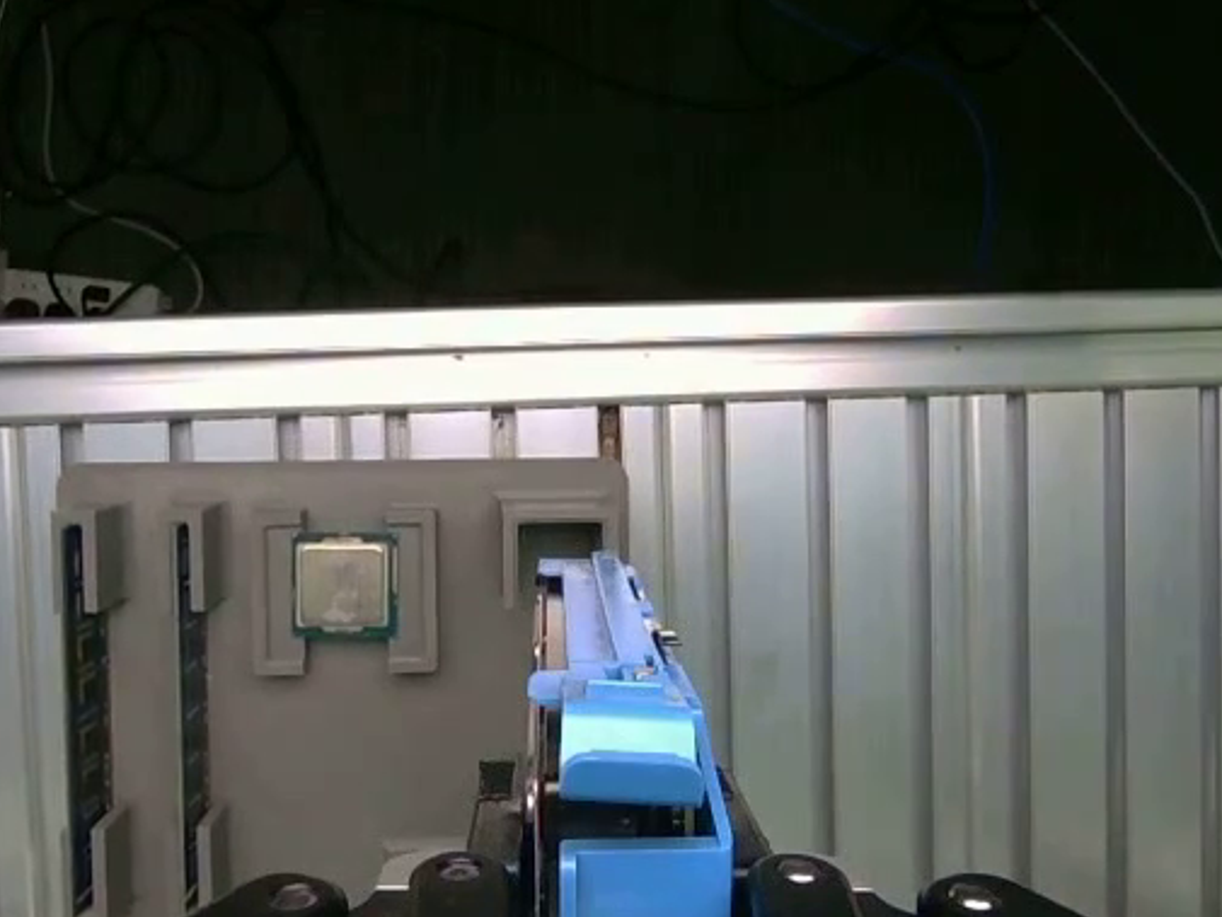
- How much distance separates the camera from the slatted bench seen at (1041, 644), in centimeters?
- ~37.8 cm
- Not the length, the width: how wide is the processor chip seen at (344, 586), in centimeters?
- ~3.6 cm
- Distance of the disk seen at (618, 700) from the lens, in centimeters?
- ~13.6 cm
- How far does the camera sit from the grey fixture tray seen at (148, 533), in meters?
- ~0.343 m
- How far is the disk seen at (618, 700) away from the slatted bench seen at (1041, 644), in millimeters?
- ~307 mm
